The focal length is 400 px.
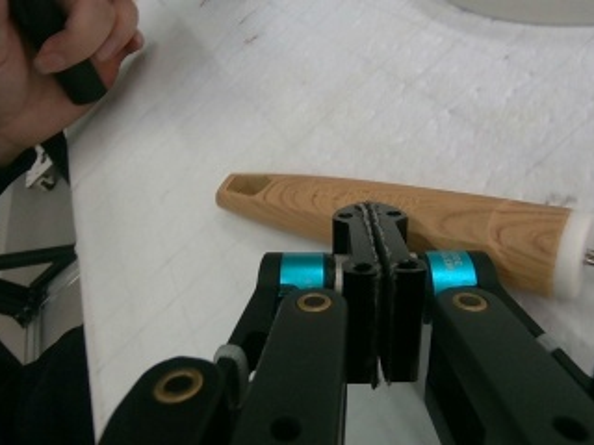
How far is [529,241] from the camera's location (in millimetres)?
84

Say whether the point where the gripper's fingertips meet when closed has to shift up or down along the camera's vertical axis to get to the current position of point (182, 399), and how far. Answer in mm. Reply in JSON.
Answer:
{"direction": "down", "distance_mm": 17}

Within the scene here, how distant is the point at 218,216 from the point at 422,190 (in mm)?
97

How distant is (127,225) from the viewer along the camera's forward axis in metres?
0.208

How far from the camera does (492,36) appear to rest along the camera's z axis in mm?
136

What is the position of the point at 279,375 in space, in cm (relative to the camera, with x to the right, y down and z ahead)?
(-0.2, 2.0, 5.3)

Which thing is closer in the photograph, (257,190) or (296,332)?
(296,332)

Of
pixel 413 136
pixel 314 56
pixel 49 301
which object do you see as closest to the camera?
pixel 413 136

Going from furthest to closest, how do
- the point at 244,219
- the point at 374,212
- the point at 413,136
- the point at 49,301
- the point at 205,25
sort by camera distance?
the point at 49,301, the point at 205,25, the point at 244,219, the point at 413,136, the point at 374,212

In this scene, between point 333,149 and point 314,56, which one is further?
point 314,56

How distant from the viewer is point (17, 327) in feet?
4.687

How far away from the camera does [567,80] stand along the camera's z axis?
113mm

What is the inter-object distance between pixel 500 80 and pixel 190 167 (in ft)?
0.464

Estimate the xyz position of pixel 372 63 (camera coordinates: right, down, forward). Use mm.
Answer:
(31, -66, 164)

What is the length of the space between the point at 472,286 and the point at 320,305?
0.030m

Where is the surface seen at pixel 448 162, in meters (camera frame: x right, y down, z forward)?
(0.047, -0.019, 0.122)

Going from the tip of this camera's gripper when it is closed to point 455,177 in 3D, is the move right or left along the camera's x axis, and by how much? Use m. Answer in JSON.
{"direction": "right", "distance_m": 0.031}

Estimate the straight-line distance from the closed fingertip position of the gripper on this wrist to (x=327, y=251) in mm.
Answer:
13

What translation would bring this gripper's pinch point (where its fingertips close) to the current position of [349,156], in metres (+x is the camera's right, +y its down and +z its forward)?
(0.003, -0.030, 0.035)

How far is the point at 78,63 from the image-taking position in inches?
9.75

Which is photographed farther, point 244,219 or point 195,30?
point 195,30

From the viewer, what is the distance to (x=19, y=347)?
1.387m

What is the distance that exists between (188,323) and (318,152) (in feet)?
0.264

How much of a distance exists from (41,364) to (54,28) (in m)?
0.261

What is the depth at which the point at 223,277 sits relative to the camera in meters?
0.153

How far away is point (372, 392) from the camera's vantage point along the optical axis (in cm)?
10.0

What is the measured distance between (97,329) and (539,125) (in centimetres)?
18.6
